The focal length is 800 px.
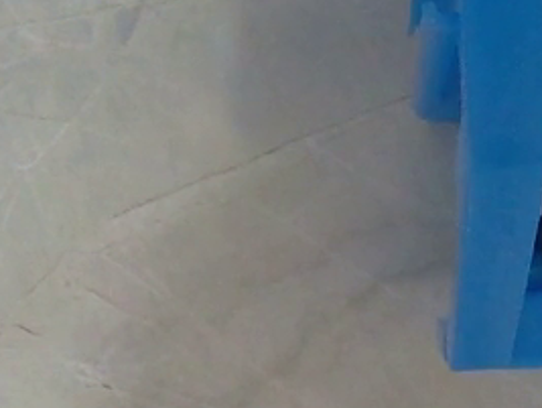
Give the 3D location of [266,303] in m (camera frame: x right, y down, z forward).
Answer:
(-0.001, 0.027, 0.218)

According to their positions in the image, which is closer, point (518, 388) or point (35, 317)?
point (518, 388)

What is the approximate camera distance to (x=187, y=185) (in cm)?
22.3

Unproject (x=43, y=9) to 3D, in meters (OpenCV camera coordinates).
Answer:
(-0.061, -0.052, 0.232)

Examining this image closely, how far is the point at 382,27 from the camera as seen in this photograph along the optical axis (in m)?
0.22

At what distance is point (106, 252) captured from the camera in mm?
225

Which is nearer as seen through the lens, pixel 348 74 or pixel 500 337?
pixel 500 337

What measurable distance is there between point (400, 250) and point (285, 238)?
31mm

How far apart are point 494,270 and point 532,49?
0.04m

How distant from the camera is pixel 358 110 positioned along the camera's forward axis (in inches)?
8.59

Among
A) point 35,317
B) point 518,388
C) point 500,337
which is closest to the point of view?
point 500,337

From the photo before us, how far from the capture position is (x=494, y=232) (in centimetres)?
11.6

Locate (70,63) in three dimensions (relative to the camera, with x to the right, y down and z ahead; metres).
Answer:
(-0.054, -0.037, 0.230)

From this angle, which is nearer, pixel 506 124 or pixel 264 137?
pixel 506 124

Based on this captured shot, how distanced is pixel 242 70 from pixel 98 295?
0.07m

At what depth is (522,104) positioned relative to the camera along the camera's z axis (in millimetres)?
103

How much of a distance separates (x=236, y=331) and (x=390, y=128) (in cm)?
6.9

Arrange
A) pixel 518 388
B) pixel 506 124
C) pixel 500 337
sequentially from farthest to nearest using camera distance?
pixel 518 388, pixel 500 337, pixel 506 124

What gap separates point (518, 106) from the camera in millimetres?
103

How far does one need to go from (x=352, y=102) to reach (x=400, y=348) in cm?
6.7

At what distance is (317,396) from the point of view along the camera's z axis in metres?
0.21

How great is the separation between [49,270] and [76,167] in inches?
1.16

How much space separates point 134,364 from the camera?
0.727 ft
